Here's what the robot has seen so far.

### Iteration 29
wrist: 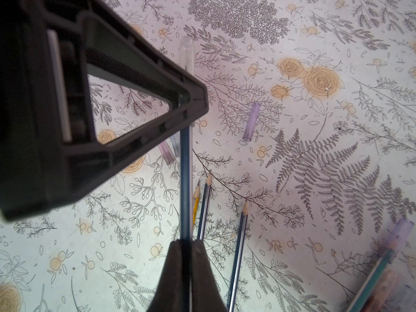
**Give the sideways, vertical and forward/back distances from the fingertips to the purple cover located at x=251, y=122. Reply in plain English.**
3.1 in to the right, 1.0 in up and 5.7 in forward, gripper frame.


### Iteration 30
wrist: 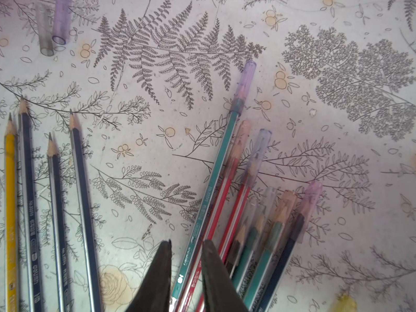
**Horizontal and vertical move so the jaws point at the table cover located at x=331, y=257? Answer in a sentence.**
You'd go 4.5 in to the right and 1.7 in down.

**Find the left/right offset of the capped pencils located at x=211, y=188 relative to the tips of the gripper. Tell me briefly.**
Best guess: 0.8 in to the right.

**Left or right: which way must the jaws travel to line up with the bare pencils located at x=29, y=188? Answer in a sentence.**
It's left for the bare pencils located at x=29, y=188.


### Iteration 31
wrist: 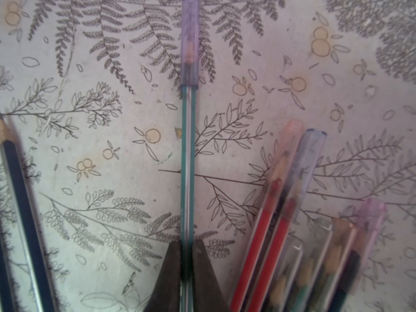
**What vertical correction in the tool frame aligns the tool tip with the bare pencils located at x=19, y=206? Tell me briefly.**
0.8 in up in the tool frame.

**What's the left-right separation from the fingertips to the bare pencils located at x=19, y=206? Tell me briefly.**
3.6 in to the left, approximately.

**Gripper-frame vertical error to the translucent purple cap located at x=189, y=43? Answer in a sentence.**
Shift 3.8 in up to line up.

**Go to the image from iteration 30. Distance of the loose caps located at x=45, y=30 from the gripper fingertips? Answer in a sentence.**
It measures 8.6 in.

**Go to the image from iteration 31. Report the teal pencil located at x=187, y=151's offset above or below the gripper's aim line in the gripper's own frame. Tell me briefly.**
Roughly 1.8 in up.


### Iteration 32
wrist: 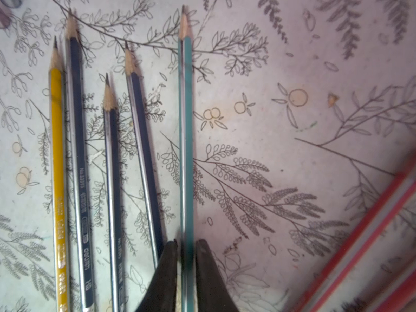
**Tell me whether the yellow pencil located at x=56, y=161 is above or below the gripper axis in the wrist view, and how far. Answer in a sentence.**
The yellow pencil located at x=56, y=161 is 1.5 in up.

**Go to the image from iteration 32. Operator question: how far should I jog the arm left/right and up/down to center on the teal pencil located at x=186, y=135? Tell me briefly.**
Approximately 0.0 in to the left and 2.1 in up.

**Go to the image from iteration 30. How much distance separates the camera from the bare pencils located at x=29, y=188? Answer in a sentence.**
I'd say 5.6 in.

